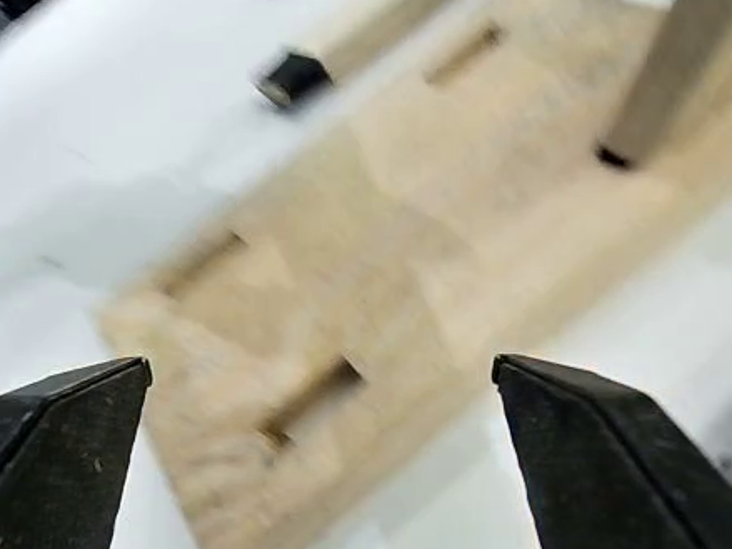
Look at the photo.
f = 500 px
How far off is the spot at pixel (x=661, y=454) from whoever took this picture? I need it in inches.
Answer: Close to 2.4 in.
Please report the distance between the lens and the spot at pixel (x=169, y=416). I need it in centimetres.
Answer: I'd say 17.1 cm.
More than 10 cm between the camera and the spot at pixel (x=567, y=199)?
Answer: yes
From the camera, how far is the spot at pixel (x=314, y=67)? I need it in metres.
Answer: The depth is 0.304 m.
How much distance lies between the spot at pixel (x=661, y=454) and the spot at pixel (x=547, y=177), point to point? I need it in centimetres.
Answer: Roughly 14.0 cm.
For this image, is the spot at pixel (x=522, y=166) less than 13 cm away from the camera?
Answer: no
